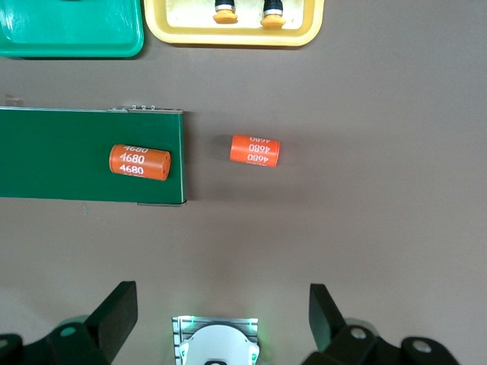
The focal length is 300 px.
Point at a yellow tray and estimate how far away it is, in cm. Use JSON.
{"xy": [179, 22], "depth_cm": 46.4}
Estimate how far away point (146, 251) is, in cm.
61.4
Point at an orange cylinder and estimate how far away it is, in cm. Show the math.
Pixel: (129, 160)
Edge pixels: (110, 157), (170, 166)
Span in the image = √((170 − 110)² + (166 − 157)²) = 61 px
Actual span ≈ 9.1 cm
Distance = focal length × actual span ÷ span in the image = 300 × 9.1 ÷ 61 = 44.8 cm
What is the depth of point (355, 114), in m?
0.510
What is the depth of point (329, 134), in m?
0.523
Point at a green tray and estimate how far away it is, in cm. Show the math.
Pixel: (55, 150)
Edge pixels: (92, 200), (93, 110)
Span in the image = √((93 − 92)² + (200 − 110)²) = 90 px
Actual span ≈ 14.9 cm
Distance = focal length × actual span ÷ span in the image = 300 × 14.9 ÷ 90 = 49.7 cm
